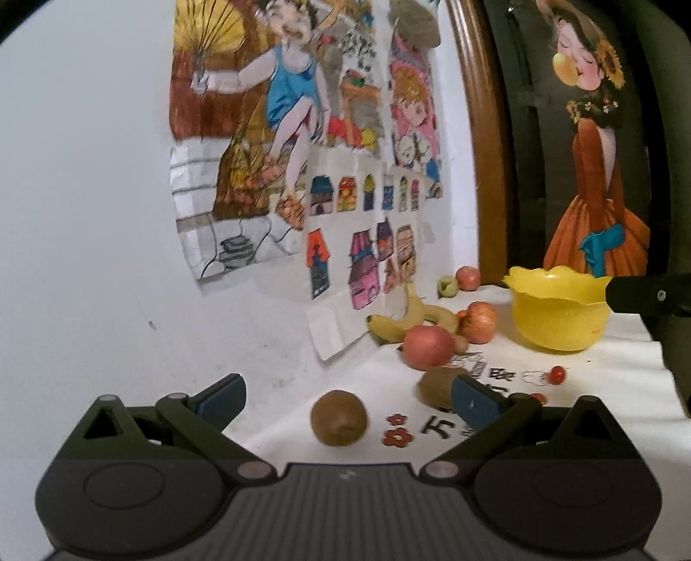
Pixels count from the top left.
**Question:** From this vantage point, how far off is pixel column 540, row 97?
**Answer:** ~0.762 metres

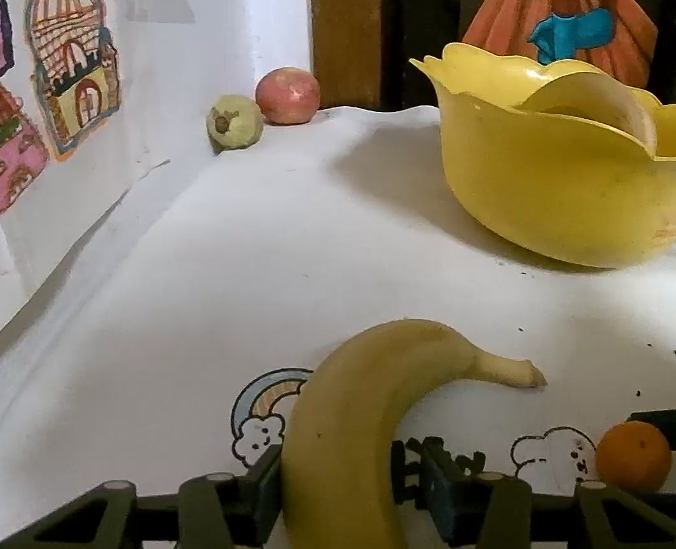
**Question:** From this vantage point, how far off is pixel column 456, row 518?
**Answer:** ~0.098 metres

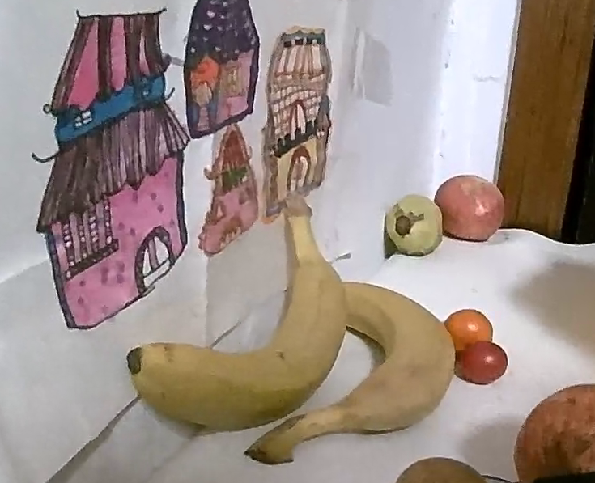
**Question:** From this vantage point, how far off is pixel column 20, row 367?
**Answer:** ~0.179 metres

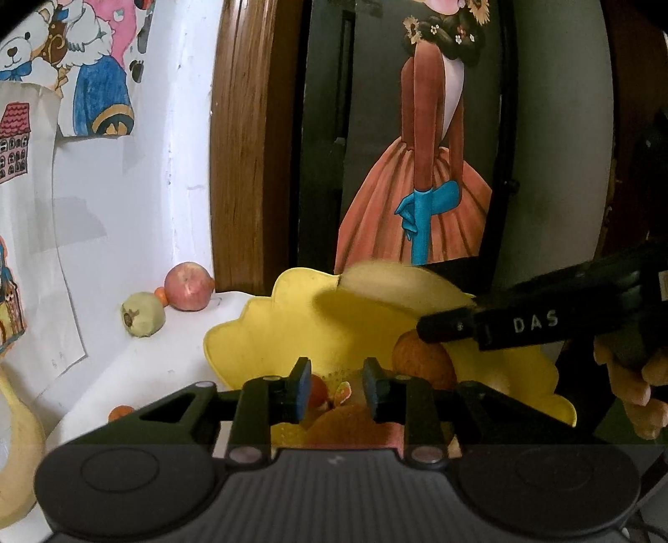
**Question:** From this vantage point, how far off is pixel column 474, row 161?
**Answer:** ~0.822 metres

